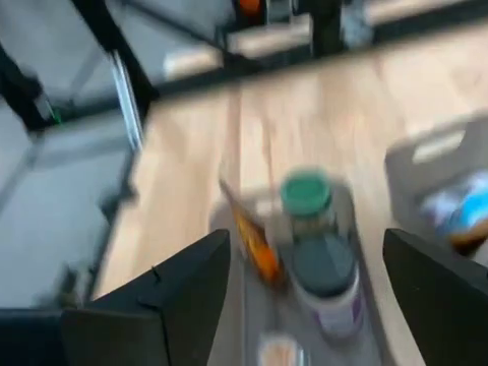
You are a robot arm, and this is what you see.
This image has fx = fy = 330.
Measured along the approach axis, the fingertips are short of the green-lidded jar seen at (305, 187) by 163mm.
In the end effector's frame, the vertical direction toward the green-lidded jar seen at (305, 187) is down.
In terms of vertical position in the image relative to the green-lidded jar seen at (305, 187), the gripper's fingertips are further down.
